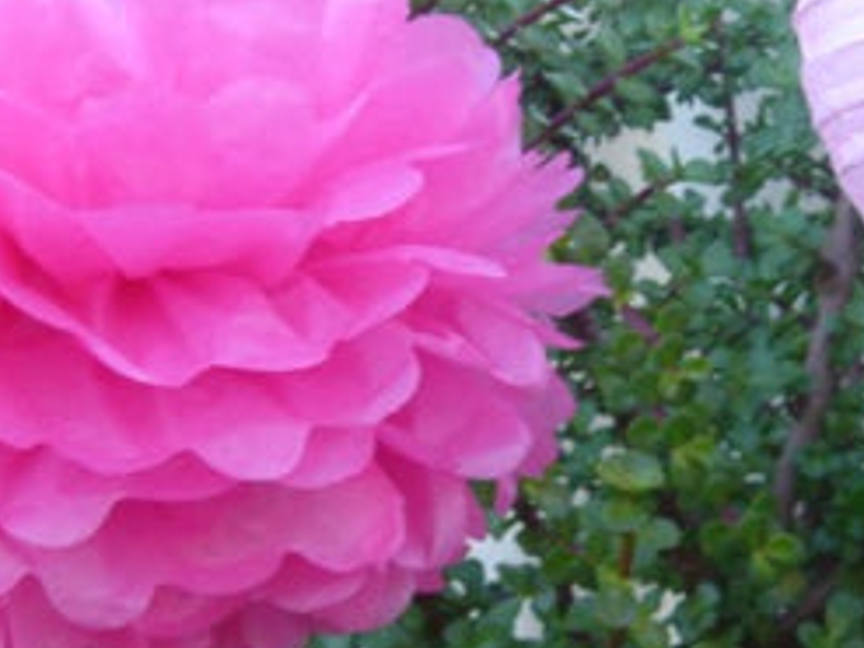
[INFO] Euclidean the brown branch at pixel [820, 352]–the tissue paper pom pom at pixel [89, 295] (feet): 2
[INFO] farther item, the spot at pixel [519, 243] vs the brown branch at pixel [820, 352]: brown branch at pixel [820, 352]
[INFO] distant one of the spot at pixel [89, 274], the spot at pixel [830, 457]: spot at pixel [830, 457]
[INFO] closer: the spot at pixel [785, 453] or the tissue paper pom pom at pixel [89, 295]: tissue paper pom pom at pixel [89, 295]
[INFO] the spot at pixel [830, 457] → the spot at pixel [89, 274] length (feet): 2
